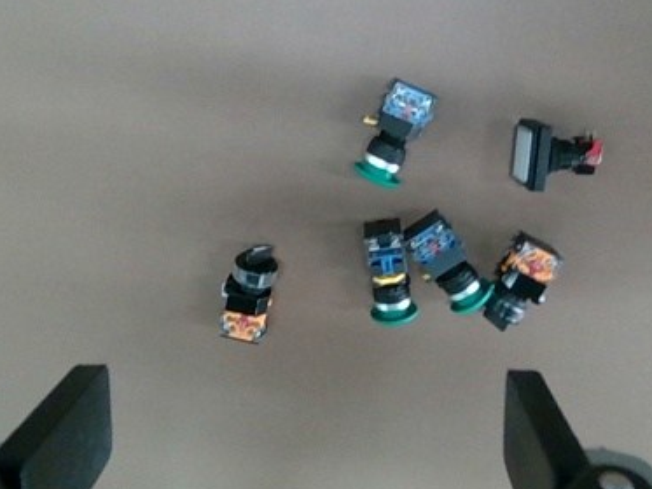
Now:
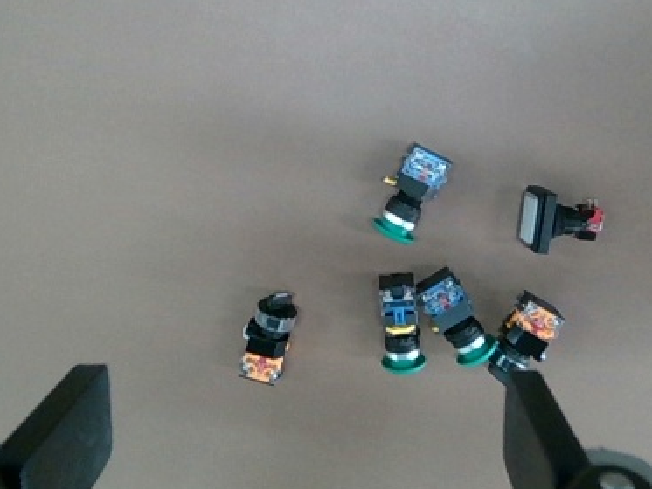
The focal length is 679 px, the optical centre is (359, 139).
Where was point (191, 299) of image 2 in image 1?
[163, 258]
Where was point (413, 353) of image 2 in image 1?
[404, 303]
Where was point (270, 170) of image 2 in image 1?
[239, 115]
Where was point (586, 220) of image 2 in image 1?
[584, 154]
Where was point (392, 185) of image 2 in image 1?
[373, 126]
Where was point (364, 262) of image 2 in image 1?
[347, 209]
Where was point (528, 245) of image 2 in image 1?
[523, 182]
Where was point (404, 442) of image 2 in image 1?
[398, 393]
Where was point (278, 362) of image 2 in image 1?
[261, 319]
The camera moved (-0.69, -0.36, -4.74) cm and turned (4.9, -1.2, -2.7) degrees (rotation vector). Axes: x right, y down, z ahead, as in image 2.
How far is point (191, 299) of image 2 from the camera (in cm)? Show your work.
Match in image 1: (163, 258)
Lens distortion: small
Corrected for the turn = (163, 258) rotated by (-4.9, 1.2, 2.7) degrees = (168, 309)
Shift in x = 168 - 191 = -23 px
Pixels from centre = 168 - 359 = -191 px
Depth = (focal length * move right - pixels from centre * move ahead) / shift = (679 * (-0.69) - (-191) * (-4.74)) / (-23) = (-468.51 - 905.34) / (-23) = -1373.85 / (-23) = 59.7 cm
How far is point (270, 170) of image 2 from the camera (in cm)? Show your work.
Match in image 1: (239, 115)
Lens distortion: small
Corrected for the turn = (239, 115) rotated by (-4.9, 1.2, 2.7) degrees = (253, 168)
Shift in x = 253 - 270 = -17 px
Pixels from centre = 253 - 359 = -106 px
Depth = (focal length * move right - pixels from centre * move ahead) / shift = (679 * (-0.69) - (-106) * (-4.74)) / (-17) = (-468.51 - 502.44) / (-17) = -970.95 / (-17) = 57.1 cm
